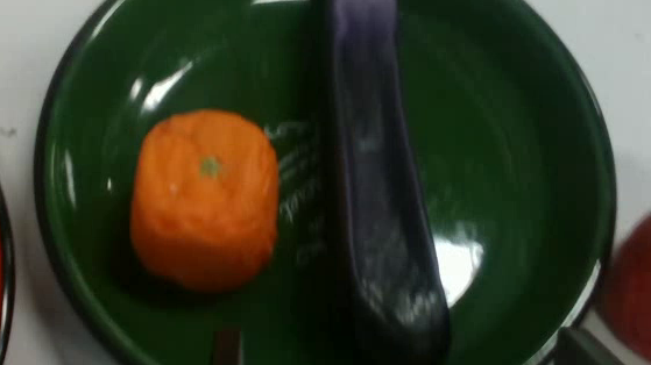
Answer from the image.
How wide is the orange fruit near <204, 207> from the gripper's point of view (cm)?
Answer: Approximately 5.1 cm.
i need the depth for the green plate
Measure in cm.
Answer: Approximately 31.7 cm.
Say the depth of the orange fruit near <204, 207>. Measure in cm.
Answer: Approximately 23.9 cm.
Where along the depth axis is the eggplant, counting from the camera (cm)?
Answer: Approximately 24.9 cm.
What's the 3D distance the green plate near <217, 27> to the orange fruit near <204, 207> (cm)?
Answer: Approximately 11.3 cm.
